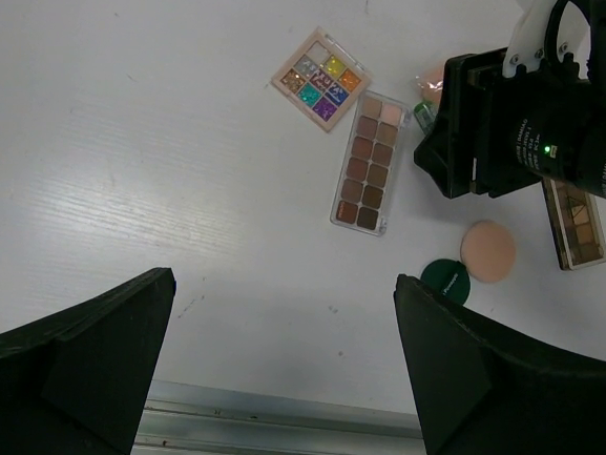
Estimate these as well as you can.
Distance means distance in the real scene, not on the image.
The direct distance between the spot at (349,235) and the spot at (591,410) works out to 32.9 centimetres.
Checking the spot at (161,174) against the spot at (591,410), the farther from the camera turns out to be the spot at (161,174).
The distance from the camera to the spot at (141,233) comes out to 34.2 centimetres.
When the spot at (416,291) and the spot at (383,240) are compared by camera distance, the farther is the spot at (383,240).
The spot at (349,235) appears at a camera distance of 38.0 centimetres.
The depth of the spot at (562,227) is 42.4 centimetres.
